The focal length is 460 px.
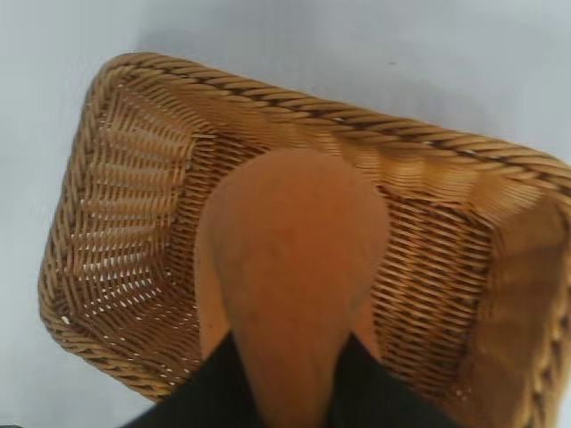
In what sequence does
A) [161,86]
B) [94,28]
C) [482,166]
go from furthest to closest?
1. [94,28]
2. [161,86]
3. [482,166]

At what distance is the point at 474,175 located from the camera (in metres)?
0.21

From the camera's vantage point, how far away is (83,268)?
30.6cm

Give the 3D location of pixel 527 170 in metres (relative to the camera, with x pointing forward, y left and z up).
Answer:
(0.196, -0.103, 0.019)

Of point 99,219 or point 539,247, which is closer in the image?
point 539,247

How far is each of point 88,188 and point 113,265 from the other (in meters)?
0.06

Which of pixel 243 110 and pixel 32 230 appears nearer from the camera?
pixel 243 110

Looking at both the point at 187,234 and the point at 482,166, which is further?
the point at 187,234

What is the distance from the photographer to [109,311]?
0.31 metres

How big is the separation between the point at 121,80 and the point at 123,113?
21 millimetres

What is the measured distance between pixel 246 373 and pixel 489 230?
0.23 m

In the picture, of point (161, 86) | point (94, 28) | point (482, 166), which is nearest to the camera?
point (482, 166)

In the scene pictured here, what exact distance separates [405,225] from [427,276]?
0.112ft

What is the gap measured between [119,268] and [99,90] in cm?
12.3

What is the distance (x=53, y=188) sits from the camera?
40.3cm

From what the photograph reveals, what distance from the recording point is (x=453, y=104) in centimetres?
29.1

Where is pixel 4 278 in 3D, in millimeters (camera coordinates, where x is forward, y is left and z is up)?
(424, 255, -58)

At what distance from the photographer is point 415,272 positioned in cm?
28.8

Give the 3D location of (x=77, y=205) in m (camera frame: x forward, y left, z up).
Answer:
(0.288, 0.130, 0.006)

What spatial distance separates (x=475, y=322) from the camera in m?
0.28

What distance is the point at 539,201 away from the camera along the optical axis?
20.3 centimetres

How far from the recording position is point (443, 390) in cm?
28.1

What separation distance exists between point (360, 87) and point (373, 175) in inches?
2.81
